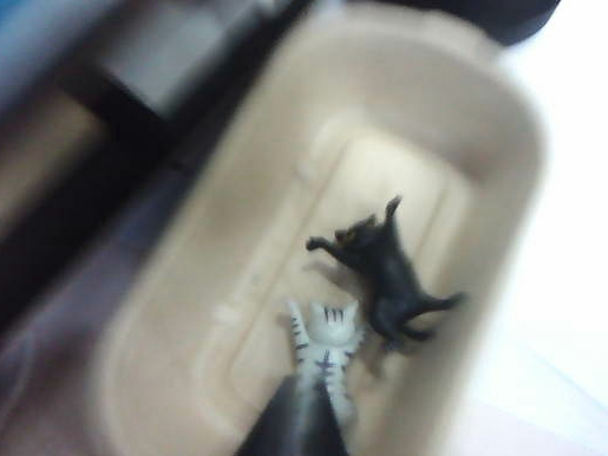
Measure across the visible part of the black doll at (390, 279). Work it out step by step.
Actual size ≈ 5.3 cm
Edges: (354, 224), (428, 337)
Size in the image = √((428 - 354)² + (337 - 224)²) = 135 px
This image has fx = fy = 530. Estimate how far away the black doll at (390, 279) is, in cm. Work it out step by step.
Depth = focal length · actual size / size in the image = 530 · 5.3 / 135 = 20.8 cm
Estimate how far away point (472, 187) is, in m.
0.235
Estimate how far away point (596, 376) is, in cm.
21.7
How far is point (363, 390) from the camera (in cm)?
20.8
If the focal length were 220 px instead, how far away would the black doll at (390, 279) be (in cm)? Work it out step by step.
Depth = focal length · actual size / size in the image = 220 · 5.3 / 135 = 8.6 cm
